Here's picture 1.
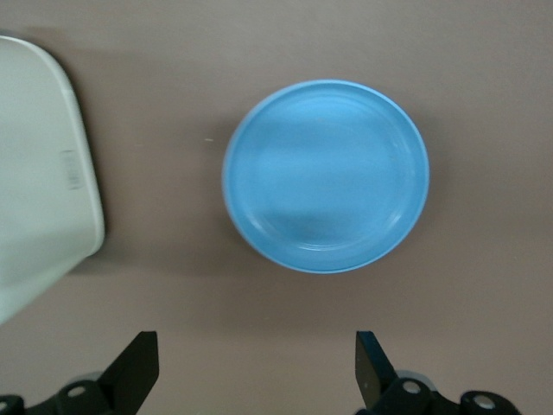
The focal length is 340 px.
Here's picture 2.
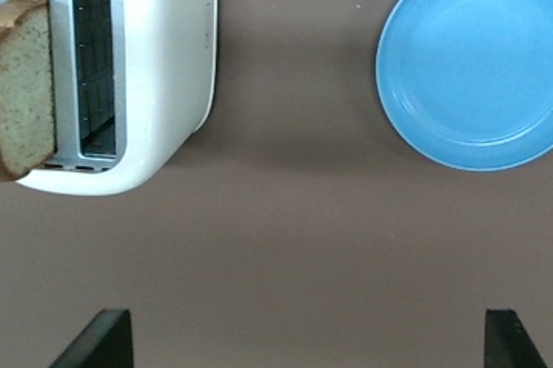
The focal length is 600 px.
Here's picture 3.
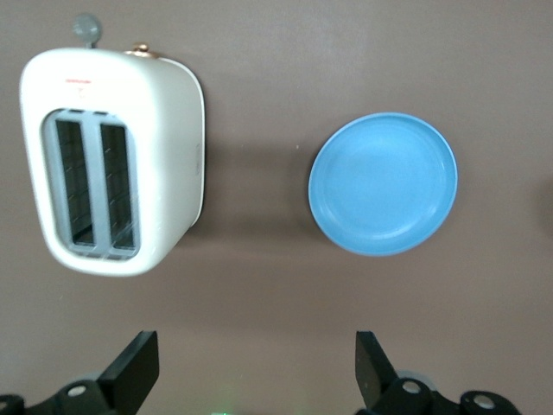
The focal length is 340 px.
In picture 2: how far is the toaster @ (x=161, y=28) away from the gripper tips 11.1 inches
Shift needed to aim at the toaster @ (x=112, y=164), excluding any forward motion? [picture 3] 6.1 inches left, then 3.7 inches up
